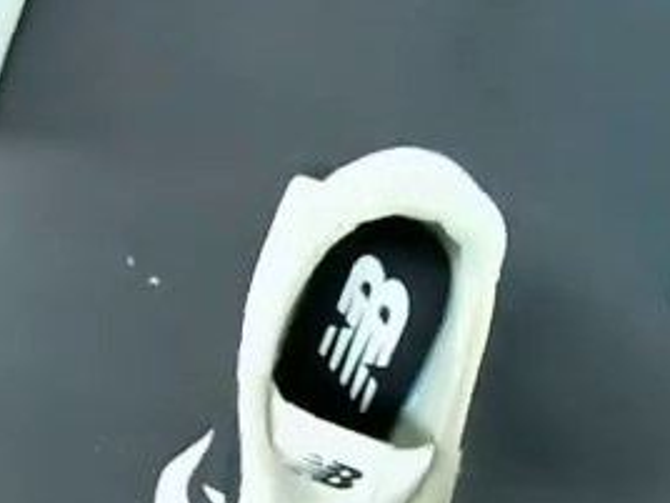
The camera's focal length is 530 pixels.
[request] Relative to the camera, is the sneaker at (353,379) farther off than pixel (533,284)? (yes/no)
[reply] No.
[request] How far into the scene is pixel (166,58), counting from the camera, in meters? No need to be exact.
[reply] Somewhere near 0.24 m.
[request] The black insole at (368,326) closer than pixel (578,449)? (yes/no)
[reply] Yes.
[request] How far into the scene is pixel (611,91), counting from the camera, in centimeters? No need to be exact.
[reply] About 27 cm from the camera.
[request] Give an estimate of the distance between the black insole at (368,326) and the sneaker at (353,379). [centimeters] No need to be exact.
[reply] Looks like 2 cm.
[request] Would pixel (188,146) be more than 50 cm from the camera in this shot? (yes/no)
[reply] No.
